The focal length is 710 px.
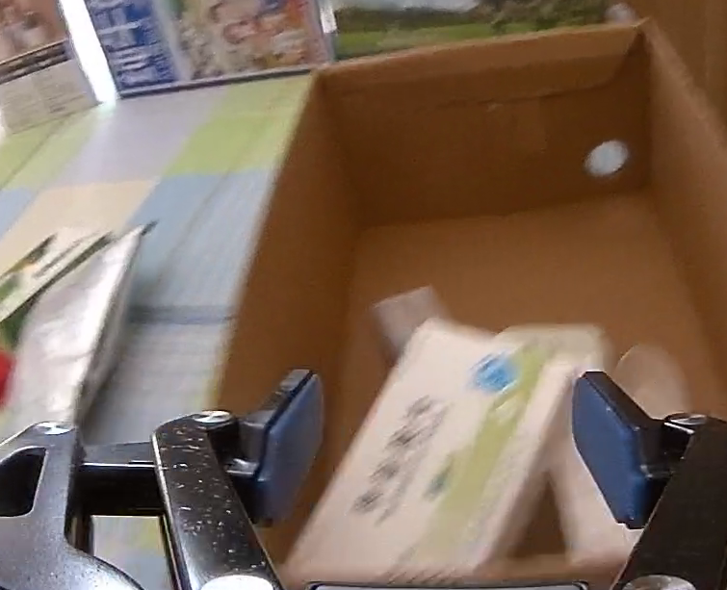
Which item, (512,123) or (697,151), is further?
(512,123)

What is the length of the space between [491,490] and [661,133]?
0.253 metres

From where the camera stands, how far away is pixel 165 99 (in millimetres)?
761

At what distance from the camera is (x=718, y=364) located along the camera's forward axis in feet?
1.137

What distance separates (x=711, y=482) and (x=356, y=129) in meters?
0.400

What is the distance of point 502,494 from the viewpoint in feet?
0.838

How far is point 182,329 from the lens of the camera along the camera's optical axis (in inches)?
18.98

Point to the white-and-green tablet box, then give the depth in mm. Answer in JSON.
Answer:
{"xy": [457, 453], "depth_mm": 273}

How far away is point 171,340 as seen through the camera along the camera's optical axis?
476 mm

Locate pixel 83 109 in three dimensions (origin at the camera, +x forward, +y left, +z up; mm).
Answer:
(791, 336, 210)

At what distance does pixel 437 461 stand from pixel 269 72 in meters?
0.559

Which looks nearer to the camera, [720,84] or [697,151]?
[697,151]

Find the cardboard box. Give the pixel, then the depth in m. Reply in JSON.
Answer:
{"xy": [497, 164], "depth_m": 0.461}

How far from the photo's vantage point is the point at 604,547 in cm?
26.0

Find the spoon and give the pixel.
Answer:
(651, 368)

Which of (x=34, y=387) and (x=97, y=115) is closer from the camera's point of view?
(x=34, y=387)

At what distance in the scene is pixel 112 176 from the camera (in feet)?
2.170

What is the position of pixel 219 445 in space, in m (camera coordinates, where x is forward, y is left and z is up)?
(0.106, 0.022, -0.023)

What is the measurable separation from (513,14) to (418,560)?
0.512 meters

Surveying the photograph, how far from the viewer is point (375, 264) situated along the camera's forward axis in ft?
1.578
